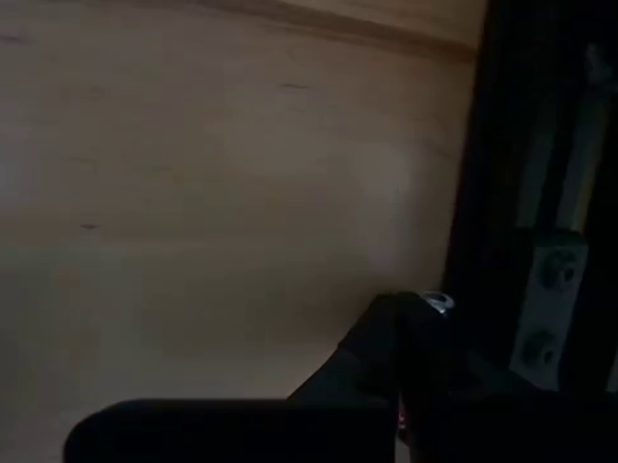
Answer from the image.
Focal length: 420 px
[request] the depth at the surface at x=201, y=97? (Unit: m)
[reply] approximately 0.078 metres
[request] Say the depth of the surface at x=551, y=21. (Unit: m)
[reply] approximately 0.083 metres
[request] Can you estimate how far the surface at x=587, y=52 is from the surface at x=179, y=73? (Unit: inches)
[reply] approximately 3.1 inches
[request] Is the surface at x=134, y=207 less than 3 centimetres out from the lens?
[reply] nope
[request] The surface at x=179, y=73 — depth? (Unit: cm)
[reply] approximately 7.6 centimetres
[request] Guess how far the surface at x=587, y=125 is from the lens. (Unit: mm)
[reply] approximately 86 millimetres
